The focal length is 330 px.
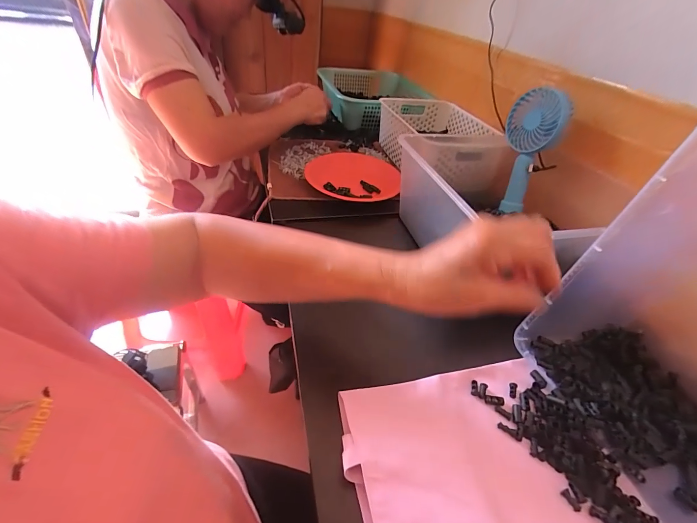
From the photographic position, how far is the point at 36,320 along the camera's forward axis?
19.9 cm

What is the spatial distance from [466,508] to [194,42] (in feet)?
2.721

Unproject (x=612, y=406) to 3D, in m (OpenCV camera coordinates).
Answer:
(0.276, 0.151, 0.342)

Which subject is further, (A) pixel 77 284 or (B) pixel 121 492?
(A) pixel 77 284

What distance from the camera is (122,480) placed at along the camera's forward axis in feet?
0.682

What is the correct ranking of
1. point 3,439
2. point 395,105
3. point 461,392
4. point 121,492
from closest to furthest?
point 3,439
point 121,492
point 461,392
point 395,105

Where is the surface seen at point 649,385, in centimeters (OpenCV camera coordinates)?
(34.1, 14.0, 37.1)

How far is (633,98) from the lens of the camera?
47.9 centimetres

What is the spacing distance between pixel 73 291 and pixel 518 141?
66.6 centimetres

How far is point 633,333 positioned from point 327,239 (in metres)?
0.409

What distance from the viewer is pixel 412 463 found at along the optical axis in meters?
0.279

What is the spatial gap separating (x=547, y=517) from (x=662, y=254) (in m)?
0.284

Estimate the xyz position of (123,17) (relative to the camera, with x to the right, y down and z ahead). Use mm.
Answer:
(-367, -398, 535)

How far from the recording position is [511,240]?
251 mm

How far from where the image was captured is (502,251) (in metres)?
0.251

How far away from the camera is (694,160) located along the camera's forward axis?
27.8 cm

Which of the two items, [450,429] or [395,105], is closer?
[450,429]

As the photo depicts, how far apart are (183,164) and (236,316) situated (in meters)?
0.537

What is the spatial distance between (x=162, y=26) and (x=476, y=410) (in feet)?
2.418

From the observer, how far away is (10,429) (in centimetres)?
16.7

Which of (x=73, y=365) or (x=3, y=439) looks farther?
(x=73, y=365)

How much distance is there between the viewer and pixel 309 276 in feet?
1.018

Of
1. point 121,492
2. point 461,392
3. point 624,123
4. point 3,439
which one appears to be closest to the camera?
point 3,439
